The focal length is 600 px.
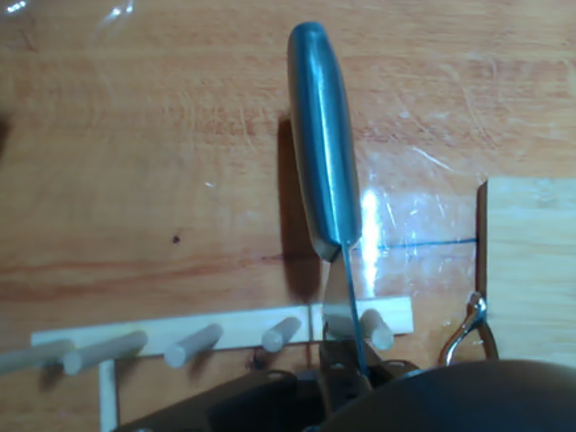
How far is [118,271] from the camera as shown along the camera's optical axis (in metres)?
0.352

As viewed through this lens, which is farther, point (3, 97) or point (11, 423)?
point (3, 97)

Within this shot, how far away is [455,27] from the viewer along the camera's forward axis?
362 millimetres

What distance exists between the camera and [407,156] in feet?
1.156

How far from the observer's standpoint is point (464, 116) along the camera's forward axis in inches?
13.92

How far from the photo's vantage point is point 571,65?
0.354 meters

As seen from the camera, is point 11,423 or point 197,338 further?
point 11,423

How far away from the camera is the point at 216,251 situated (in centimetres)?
35.1

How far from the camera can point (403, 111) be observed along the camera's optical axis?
35.7 centimetres

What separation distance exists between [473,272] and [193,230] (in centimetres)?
16.1

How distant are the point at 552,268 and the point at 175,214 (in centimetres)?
20.9

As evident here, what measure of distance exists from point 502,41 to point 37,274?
0.308 m

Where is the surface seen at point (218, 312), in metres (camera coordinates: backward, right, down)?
(-0.345, -0.040, 0.056)

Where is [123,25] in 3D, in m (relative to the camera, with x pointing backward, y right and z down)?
(-0.377, -0.105, -0.122)

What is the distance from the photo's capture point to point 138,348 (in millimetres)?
324

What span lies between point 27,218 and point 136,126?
0.089 m

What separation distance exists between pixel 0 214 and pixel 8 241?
0.71 inches

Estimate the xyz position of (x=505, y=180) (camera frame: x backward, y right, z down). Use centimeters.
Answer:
(-32.8, 11.5, -1.9)

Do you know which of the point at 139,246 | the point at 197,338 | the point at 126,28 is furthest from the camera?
the point at 126,28

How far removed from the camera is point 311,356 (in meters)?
0.338

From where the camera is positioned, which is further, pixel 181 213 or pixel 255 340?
pixel 181 213

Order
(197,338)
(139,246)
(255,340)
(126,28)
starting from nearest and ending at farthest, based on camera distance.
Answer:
(197,338) < (255,340) < (139,246) < (126,28)

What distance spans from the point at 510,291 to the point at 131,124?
238 mm
